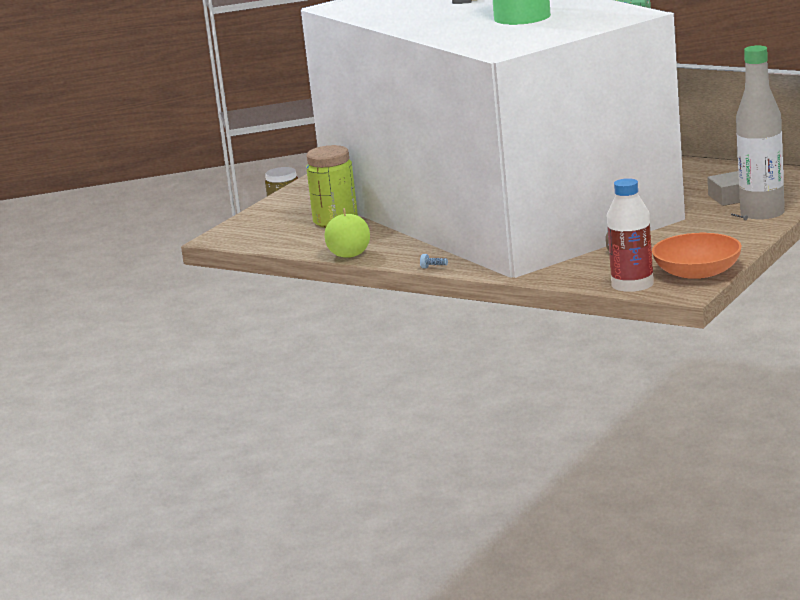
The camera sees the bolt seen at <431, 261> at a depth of 2.82 m.
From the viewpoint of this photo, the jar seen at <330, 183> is 2.99 m away.
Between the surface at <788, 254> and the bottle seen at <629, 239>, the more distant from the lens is the surface at <788, 254>.
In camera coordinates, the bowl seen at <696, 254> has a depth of 2.75 m.
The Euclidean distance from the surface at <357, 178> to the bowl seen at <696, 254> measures 0.54 m.
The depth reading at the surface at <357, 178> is 3.03 m.
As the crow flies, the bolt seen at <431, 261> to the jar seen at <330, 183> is 0.25 m.
